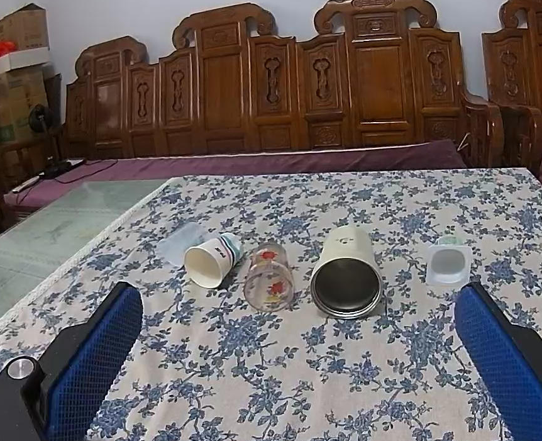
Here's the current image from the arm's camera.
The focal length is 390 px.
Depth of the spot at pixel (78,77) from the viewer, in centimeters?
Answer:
196.2 cm.
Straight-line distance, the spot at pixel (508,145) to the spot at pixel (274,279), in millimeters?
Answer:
858 mm.
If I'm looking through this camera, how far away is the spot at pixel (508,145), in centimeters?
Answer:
95.8 cm.
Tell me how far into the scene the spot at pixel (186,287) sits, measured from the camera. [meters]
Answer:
0.609 m.
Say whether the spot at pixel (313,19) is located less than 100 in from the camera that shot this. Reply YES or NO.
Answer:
YES.
